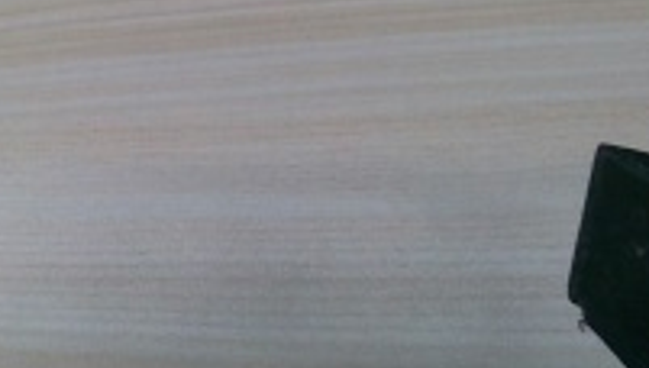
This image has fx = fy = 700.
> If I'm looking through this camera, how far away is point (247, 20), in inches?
About 6.9 in.
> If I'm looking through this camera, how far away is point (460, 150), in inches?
About 6.1 in.
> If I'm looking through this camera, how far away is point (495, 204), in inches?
About 5.8 in.
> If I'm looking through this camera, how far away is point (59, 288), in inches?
About 5.6 in.
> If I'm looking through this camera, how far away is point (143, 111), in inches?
About 6.5 in.
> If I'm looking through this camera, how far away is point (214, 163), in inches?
About 6.1 in.
